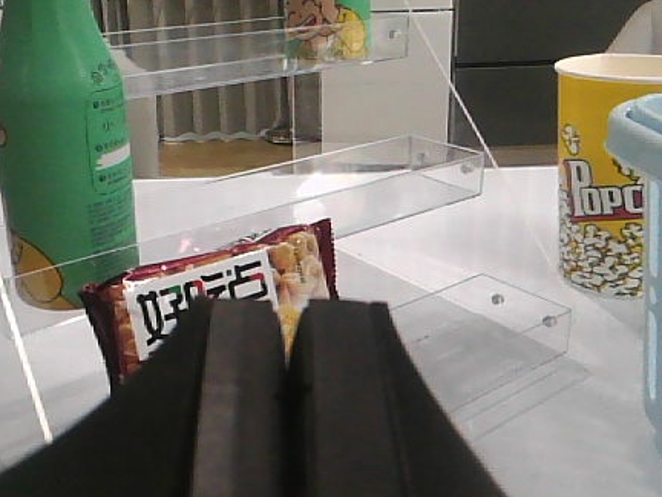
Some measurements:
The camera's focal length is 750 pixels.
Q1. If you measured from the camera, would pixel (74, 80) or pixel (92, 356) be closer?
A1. pixel (74, 80)

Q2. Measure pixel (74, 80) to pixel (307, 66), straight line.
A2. about 21.4 cm

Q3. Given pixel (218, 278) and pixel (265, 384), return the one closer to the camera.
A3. pixel (265, 384)

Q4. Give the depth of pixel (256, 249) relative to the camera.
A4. about 39.2 cm

